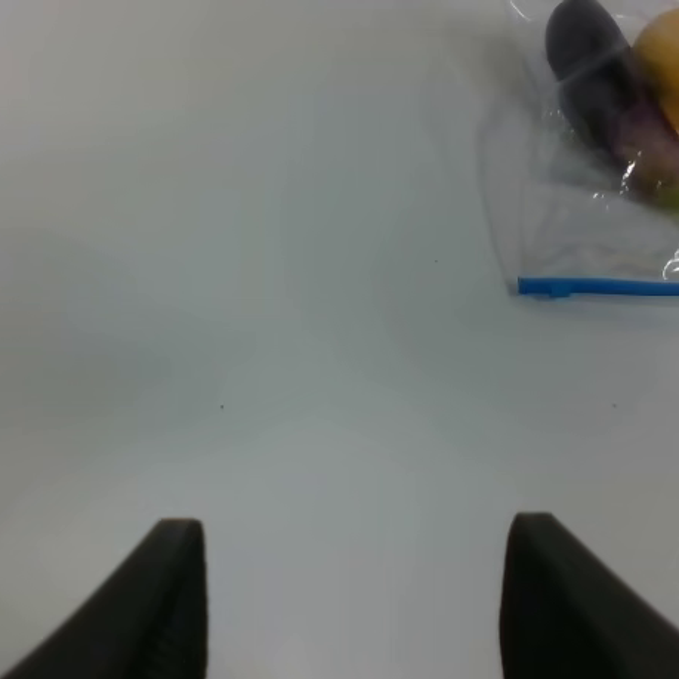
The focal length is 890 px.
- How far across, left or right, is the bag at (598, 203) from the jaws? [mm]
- right: 149 millimetres
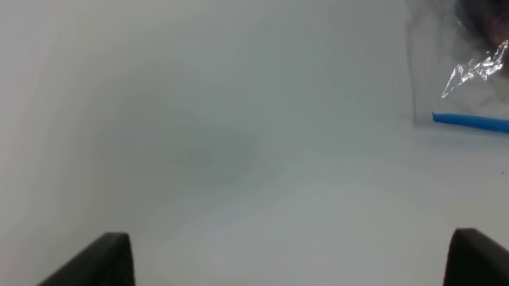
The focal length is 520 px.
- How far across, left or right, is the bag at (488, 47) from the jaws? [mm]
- right: 201 millimetres
